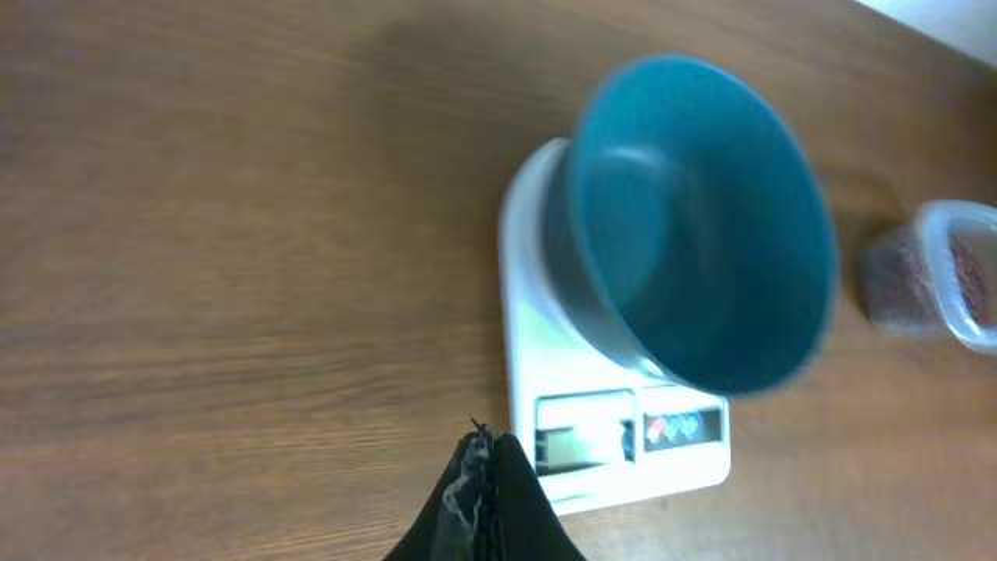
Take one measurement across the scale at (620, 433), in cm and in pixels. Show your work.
Real size ≈ 18.6 cm
Edge pixels: (500, 228), (664, 495)
Apparent size = √((664 - 500)² + (495 - 228)²) = 313 px
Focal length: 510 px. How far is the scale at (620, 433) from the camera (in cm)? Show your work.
Depth = focal length × real size / apparent size = 510 × 18.6 / 313 = 30.3 cm
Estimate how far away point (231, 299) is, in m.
0.234
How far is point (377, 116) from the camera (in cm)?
28.7
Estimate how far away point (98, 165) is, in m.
0.223
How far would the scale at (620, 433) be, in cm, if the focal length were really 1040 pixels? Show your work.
Depth = focal length × real size / apparent size = 1040 × 18.6 / 313 = 61.8 cm
